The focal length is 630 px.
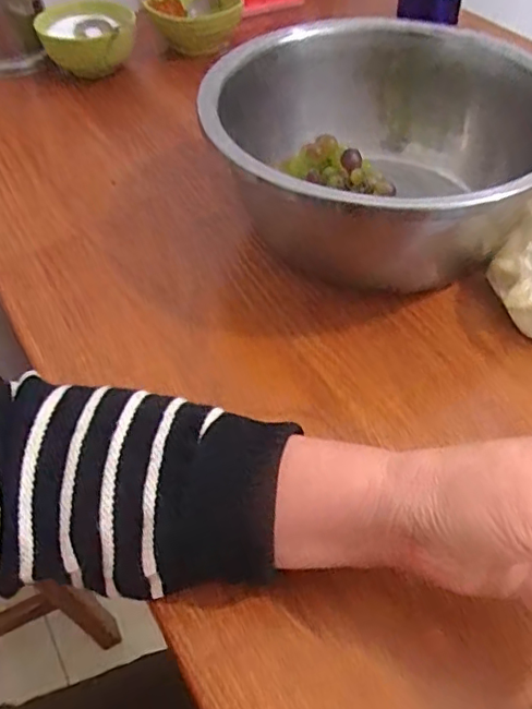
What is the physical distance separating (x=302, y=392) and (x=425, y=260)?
131 mm

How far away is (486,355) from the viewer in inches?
16.73

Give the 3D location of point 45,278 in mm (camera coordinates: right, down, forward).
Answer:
(-168, -58, 490)

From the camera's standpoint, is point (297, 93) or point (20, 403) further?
point (297, 93)

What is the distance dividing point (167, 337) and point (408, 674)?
0.265 meters

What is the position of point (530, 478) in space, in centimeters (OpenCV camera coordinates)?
(11.0, 5.1, 25.4)

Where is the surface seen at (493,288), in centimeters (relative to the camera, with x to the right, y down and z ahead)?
(16.7, -4.8, 45.1)

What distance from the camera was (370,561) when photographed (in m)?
0.288

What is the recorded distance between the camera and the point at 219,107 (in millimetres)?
458

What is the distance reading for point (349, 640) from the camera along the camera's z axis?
31.2cm

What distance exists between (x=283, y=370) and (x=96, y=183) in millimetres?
277

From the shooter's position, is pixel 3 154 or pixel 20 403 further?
pixel 3 154

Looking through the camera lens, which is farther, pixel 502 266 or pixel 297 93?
pixel 297 93

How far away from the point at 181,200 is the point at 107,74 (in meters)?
0.246

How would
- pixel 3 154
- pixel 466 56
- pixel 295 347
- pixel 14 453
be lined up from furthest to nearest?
pixel 3 154
pixel 466 56
pixel 295 347
pixel 14 453

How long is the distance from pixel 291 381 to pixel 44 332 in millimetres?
182

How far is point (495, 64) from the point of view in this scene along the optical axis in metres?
0.480

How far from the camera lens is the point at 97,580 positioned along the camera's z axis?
1.073 ft

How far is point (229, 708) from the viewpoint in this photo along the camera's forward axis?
29.2cm

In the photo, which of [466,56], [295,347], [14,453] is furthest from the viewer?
[466,56]

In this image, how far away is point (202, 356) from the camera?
0.446 metres

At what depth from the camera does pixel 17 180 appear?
1.901 ft

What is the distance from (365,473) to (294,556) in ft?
0.173
